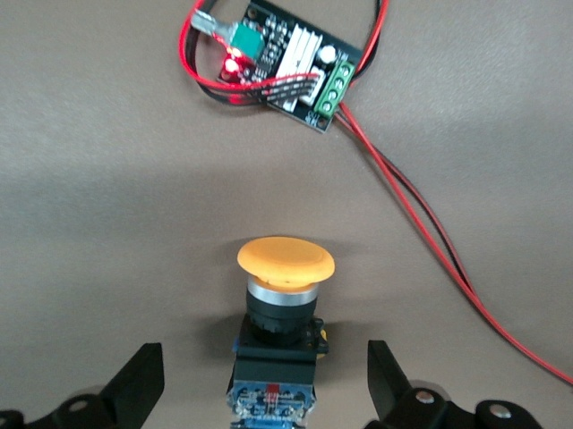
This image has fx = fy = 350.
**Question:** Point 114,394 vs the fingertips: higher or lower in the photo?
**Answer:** lower

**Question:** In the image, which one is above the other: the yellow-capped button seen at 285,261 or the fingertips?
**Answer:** the yellow-capped button seen at 285,261

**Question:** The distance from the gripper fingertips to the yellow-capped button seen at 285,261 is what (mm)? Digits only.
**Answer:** 55

